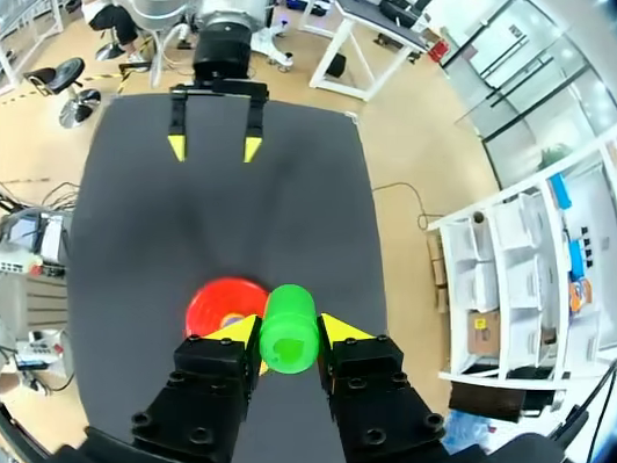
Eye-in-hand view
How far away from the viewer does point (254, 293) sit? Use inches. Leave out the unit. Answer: 16.3
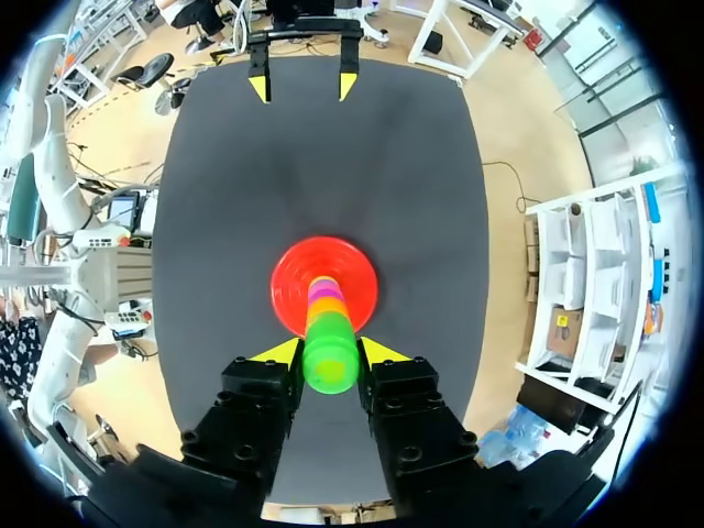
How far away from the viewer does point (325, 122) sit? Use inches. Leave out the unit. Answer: 15.3
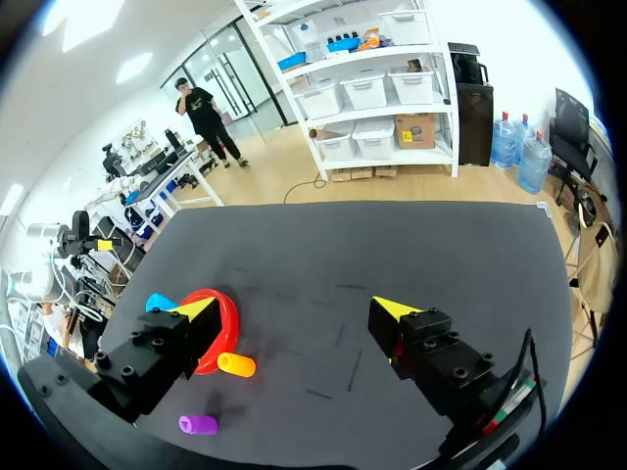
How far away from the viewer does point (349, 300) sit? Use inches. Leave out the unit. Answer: 10.8
